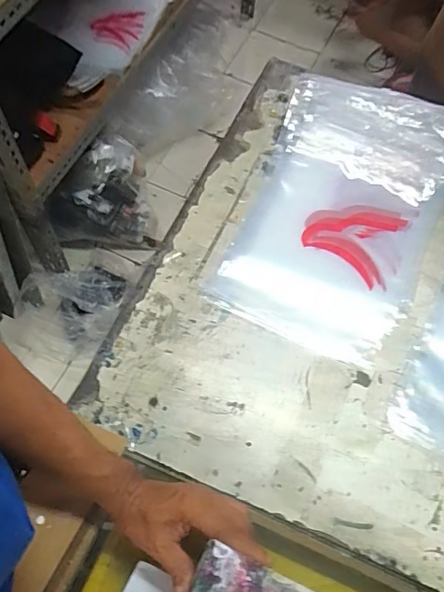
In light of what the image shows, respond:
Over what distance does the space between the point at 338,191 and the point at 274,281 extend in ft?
0.528

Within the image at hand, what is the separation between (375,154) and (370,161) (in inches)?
0.48

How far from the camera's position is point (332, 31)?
1979mm

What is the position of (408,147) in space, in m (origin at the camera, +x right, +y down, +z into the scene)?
(0.257, -0.198, 0.692)

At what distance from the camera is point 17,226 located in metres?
1.201

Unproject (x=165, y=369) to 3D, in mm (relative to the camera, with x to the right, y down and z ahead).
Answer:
(-66, 88, 545)

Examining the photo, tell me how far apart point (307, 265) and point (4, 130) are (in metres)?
0.708

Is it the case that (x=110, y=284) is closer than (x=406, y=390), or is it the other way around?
(x=406, y=390)

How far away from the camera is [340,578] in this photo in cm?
45.5

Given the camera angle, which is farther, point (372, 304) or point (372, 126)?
point (372, 126)

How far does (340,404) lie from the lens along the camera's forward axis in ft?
1.761

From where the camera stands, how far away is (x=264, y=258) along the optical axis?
0.628 m

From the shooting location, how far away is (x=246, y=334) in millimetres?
573

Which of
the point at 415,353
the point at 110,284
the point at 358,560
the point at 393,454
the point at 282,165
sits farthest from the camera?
the point at 110,284

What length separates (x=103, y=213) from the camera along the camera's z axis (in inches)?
56.20

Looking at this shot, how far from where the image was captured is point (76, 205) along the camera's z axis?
56.70 inches

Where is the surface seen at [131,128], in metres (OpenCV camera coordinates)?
(-0.288, -0.518, 1.605)

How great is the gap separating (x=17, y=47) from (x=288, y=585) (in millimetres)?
1270

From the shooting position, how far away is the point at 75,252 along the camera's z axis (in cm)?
150.1

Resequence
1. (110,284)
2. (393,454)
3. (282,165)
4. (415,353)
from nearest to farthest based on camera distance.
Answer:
(393,454), (415,353), (282,165), (110,284)

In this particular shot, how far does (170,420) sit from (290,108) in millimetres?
492

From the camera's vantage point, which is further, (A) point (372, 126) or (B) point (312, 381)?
(A) point (372, 126)

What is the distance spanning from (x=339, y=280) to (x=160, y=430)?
291 millimetres
